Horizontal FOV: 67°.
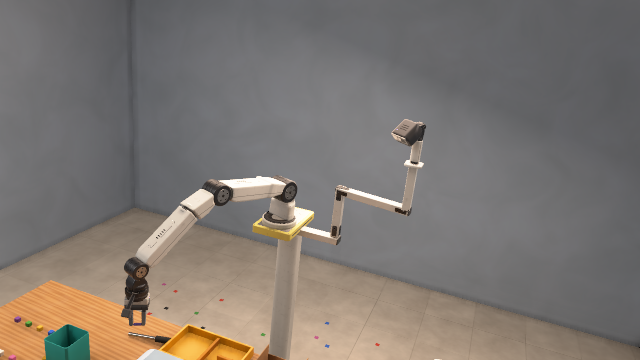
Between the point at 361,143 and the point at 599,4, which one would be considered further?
the point at 361,143

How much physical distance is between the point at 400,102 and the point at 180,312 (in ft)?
6.347

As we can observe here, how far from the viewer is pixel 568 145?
9.682ft

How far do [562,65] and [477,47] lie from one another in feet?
1.617

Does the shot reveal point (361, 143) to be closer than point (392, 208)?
No

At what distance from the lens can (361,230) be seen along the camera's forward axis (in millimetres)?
3604

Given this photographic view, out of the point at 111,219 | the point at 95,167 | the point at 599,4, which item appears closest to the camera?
the point at 599,4

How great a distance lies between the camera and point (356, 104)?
335.3 cm

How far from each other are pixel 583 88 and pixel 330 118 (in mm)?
1584

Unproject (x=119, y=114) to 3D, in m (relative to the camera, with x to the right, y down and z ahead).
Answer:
(-1.611, -0.526, 3.919)

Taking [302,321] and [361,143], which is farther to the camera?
[361,143]

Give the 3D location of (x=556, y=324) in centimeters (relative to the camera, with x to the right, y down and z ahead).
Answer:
(158.9, 97.1, 327.8)

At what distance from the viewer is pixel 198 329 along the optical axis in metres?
1.670

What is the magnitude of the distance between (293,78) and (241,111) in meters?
0.505

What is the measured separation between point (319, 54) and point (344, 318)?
1.766 metres

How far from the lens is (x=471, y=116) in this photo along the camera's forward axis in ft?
10.188

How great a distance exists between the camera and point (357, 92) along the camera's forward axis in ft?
10.917

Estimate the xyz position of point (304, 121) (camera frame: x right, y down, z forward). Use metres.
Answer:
(-0.112, -0.423, 3.527)

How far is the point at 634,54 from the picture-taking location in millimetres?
2706

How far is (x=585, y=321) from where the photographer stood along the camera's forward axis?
10.511 feet

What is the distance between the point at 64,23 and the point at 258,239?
2070mm

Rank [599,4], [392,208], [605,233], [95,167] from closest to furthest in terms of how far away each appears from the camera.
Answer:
[392,208], [599,4], [605,233], [95,167]

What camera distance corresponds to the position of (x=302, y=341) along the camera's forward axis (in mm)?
2839
